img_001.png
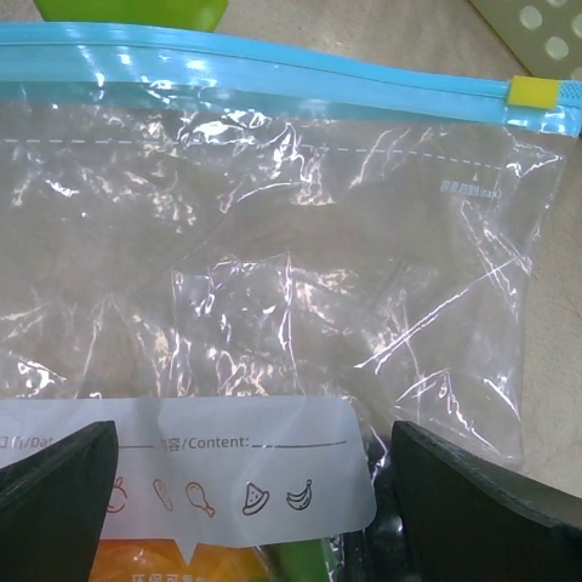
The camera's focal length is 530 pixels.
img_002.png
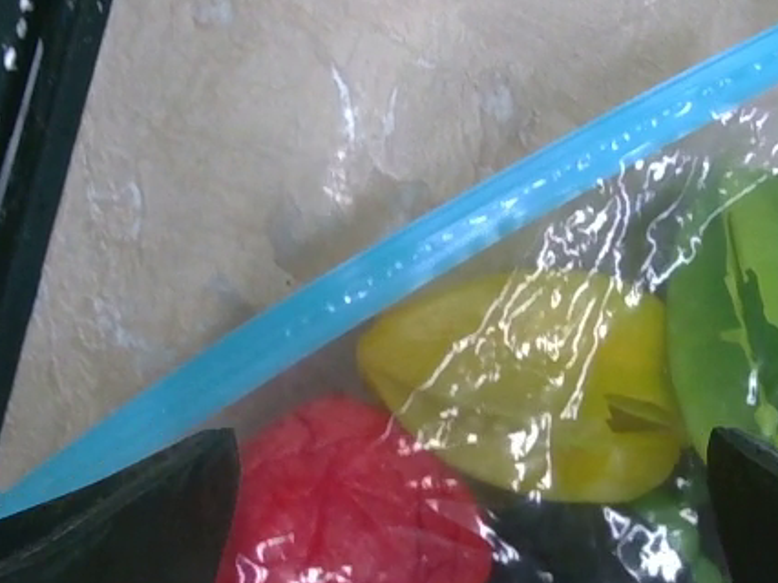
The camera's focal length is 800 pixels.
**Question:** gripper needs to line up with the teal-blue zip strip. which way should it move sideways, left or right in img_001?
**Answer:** left

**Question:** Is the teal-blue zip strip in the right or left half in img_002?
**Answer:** right

